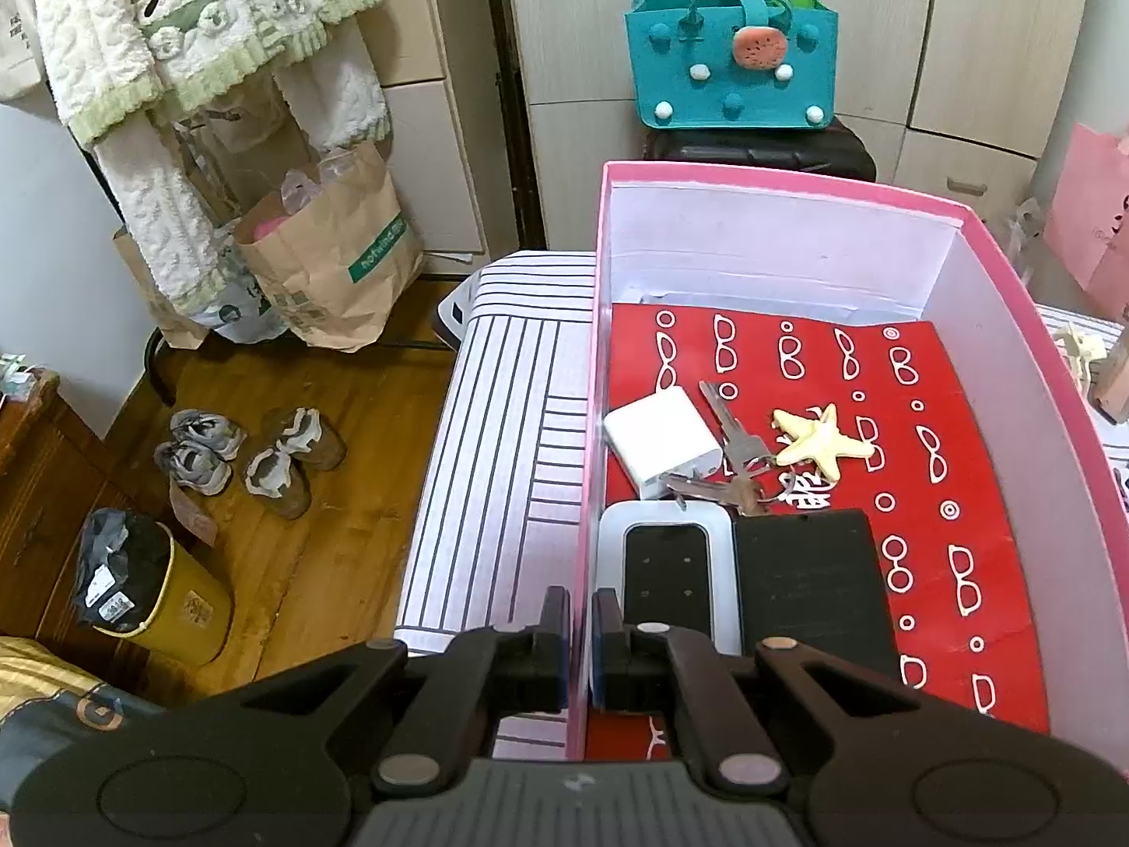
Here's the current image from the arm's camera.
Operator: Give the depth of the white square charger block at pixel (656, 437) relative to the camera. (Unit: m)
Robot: 0.261 m.
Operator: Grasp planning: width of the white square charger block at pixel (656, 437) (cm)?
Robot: 4.3 cm.
